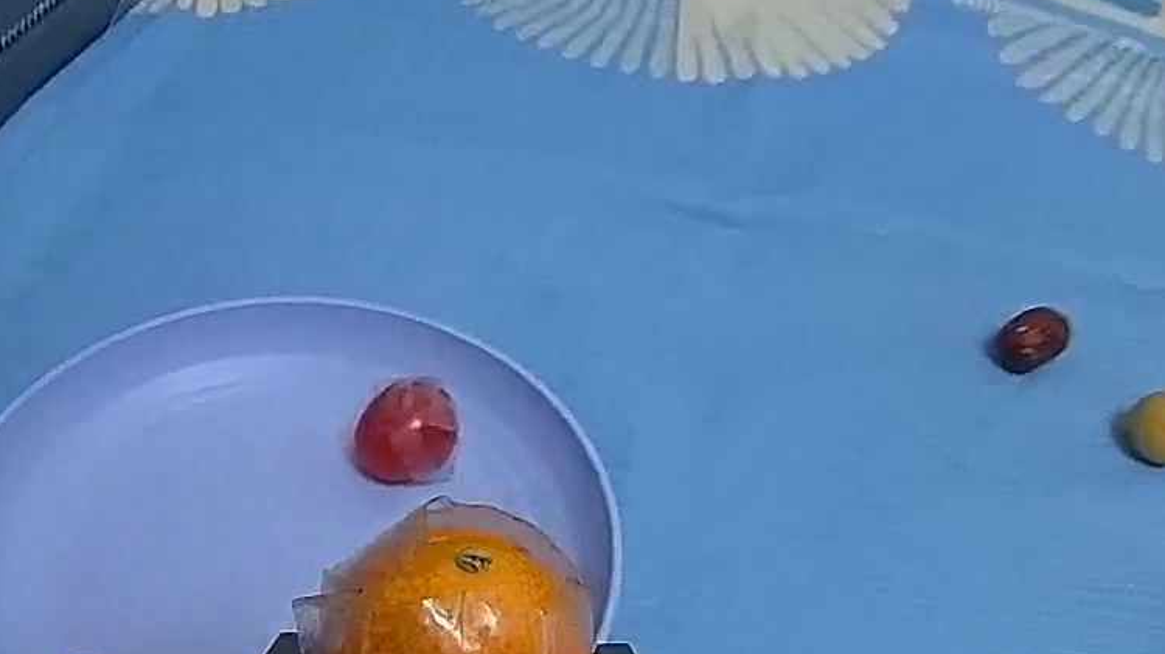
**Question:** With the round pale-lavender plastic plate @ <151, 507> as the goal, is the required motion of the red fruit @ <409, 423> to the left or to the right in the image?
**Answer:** Left.

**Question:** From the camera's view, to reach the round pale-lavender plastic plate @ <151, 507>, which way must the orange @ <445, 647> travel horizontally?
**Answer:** Left.

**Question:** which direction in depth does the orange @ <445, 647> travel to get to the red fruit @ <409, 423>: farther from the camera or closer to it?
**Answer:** Farther.

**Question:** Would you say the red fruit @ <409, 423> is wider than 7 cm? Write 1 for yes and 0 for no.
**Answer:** 0

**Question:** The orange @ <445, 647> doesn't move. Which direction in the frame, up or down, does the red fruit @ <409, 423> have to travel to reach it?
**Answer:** Down.

